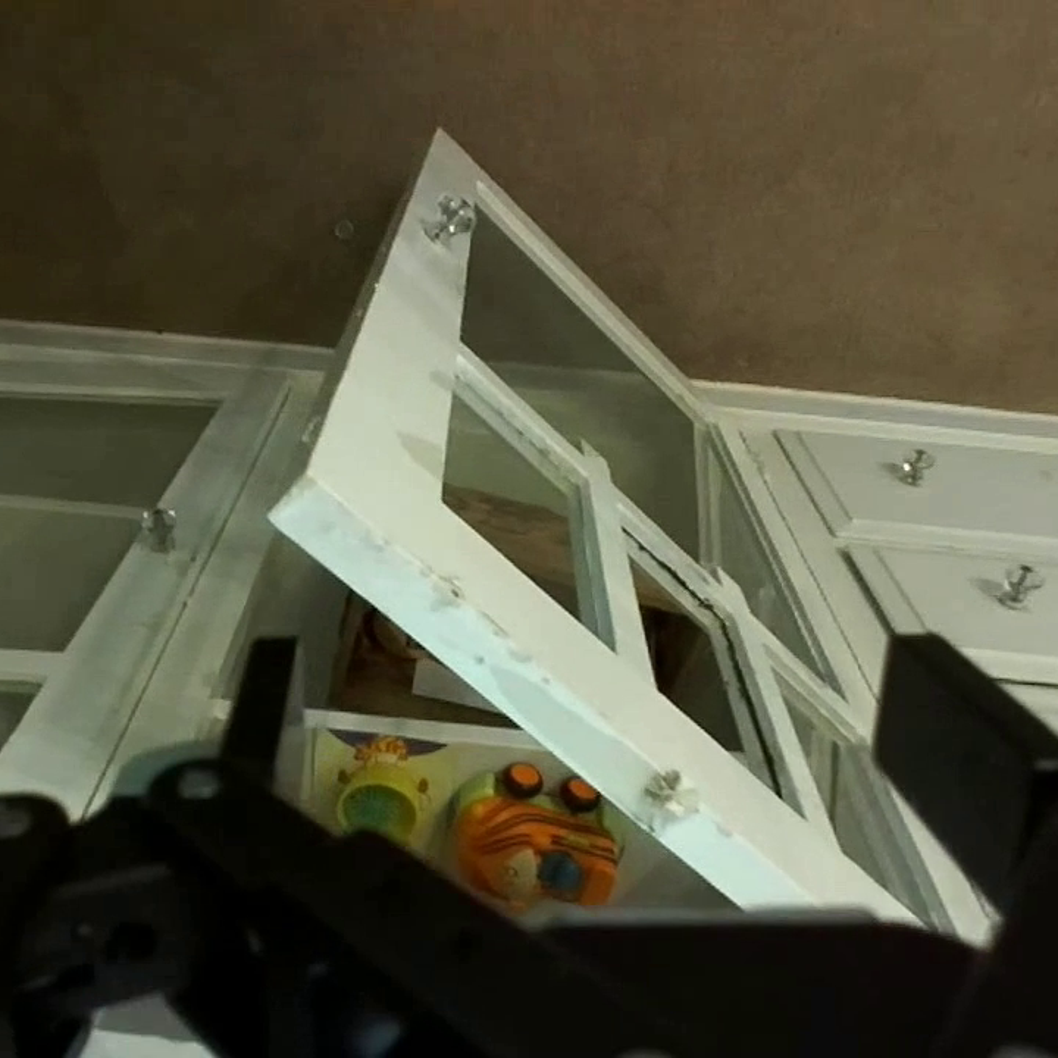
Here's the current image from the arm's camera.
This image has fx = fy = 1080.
**Question:** Would the orange toy near 535,842 go between two walls 24 cm apart?
**Answer:** yes

